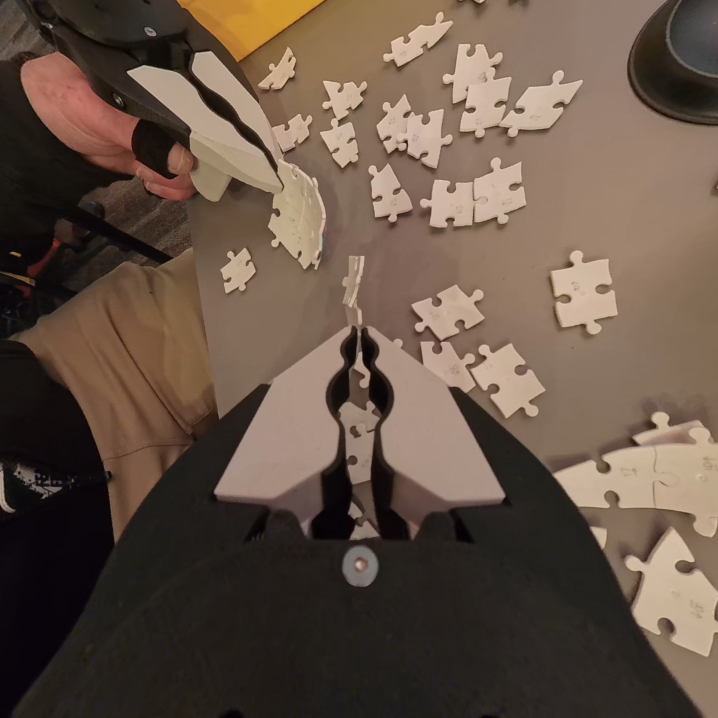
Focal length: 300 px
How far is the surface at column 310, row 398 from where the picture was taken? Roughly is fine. About 9 cm
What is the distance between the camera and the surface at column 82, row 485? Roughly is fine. About 24 cm
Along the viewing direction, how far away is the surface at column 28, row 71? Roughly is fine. About 19 cm
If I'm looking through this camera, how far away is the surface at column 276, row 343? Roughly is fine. About 22 cm
